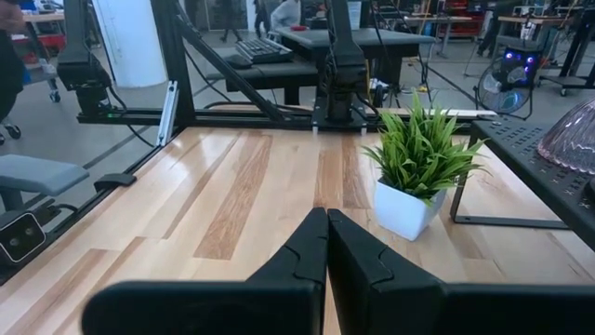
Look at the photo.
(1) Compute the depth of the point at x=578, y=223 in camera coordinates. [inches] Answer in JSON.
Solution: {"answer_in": 7}
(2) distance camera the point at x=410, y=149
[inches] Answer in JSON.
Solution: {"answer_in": 12}
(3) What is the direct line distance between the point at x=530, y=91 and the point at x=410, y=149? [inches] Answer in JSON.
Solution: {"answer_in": 134}
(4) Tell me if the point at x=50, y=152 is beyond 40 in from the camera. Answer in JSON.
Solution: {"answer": true}
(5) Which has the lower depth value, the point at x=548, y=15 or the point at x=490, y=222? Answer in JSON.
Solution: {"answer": "point at x=490, y=222"}
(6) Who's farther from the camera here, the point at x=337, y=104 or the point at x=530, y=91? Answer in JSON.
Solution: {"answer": "point at x=530, y=91"}
